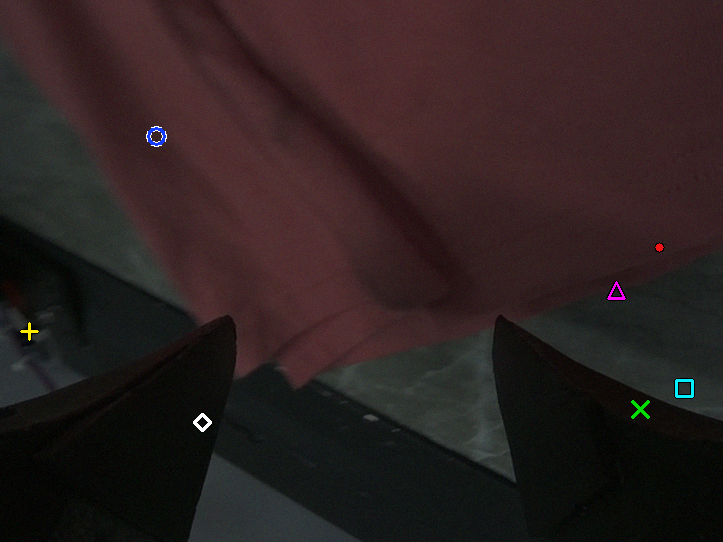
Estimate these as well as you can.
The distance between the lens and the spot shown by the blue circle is 20 cm.
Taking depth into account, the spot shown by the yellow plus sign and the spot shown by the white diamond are 34 cm apart.
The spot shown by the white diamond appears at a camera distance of 12 cm.
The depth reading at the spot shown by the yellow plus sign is 38 cm.
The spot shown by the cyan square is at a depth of 15 cm.
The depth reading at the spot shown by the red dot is 13 cm.
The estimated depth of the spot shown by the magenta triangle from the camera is 14 cm.
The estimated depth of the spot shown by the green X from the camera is 8 cm.
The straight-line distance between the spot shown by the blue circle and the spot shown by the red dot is 19 cm.
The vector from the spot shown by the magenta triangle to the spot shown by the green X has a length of 7 cm.
